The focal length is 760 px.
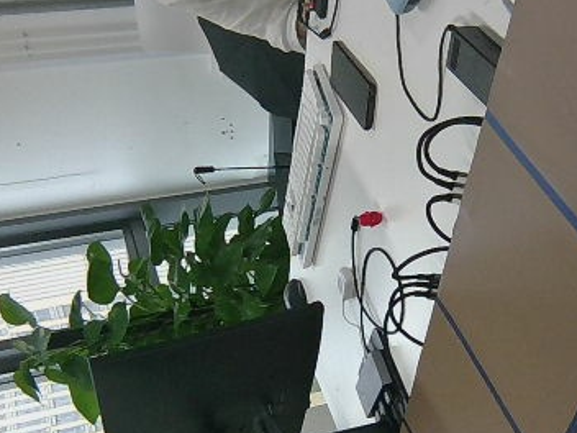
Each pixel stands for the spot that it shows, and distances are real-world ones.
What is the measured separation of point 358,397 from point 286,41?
0.79 meters

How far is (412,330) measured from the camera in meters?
1.04

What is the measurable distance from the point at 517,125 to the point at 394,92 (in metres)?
0.41

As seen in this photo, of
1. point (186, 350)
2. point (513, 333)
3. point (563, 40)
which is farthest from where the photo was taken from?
point (186, 350)

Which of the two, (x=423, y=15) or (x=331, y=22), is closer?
(x=423, y=15)

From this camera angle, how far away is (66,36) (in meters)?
3.48

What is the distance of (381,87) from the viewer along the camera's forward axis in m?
1.07

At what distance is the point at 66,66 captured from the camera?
354.8 centimetres

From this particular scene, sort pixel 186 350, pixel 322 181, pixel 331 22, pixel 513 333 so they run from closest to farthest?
pixel 513 333 → pixel 186 350 → pixel 331 22 → pixel 322 181

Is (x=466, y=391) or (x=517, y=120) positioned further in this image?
(x=466, y=391)

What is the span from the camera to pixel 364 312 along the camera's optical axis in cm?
127.5

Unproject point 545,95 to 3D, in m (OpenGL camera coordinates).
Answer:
(0.199, 0.094, -0.583)

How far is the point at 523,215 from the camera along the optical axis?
0.64m

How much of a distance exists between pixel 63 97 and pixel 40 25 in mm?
340

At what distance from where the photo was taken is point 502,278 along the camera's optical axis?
687 millimetres

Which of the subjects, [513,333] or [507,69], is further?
[513,333]

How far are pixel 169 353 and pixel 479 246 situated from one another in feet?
1.50

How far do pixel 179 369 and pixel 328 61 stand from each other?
21.61 inches

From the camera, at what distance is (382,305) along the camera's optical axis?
1.19 meters

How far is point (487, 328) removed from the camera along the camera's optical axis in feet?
2.40

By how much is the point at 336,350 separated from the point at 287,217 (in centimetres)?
29.8

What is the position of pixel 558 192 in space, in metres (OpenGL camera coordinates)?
(0.212, 0.019, -0.584)

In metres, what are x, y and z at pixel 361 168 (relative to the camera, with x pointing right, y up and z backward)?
(0.114, 0.075, -1.187)
